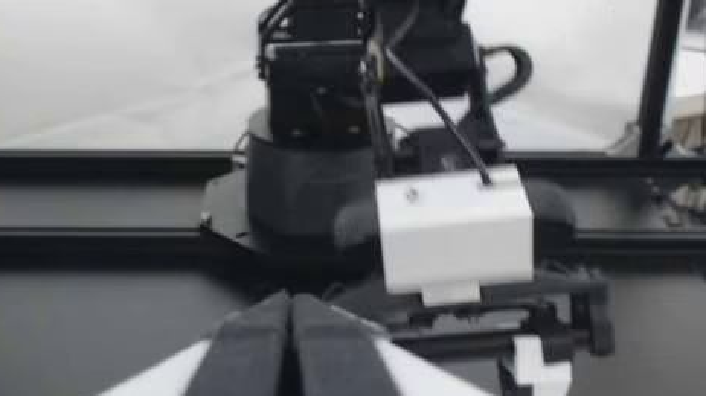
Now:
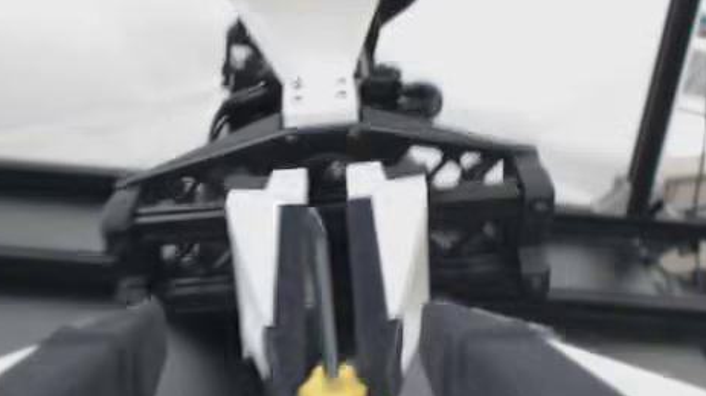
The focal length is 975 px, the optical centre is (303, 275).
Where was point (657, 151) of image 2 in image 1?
[664, 93]
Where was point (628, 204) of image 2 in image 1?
[640, 147]
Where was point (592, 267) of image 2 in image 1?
[610, 207]
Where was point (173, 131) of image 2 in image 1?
[218, 111]
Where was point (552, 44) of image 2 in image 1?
[560, 3]
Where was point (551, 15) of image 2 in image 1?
out of view
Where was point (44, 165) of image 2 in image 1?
[106, 152]
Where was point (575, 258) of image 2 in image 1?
[594, 200]
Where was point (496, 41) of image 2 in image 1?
[507, 5]
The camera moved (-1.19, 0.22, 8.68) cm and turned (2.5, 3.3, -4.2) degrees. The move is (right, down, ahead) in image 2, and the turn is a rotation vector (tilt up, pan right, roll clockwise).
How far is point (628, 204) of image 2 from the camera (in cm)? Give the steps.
Same point in image 1: (640, 147)
Lens distortion: small
With the camera's turn undone = (640, 147) rotated by (-2.5, -3.3, 4.2) degrees = (584, 214)
Disparity in x = 584 − 628 = -44 px
Pixels from centre = 584 − 303 = 281 px
Depth = (focal length × move right − pixels from centre × move ahead) ÷ disparity = (975 × (-1.19) − 281 × 8.68) ÷ (-44) = (-1160.25 − 2439.08) ÷ (-44) = -3599.33 ÷ (-44) = 81.8 cm
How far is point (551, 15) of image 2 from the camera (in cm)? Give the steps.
Same point in image 1: out of view, so can't triangulate
Depth ≈ 80.6 cm
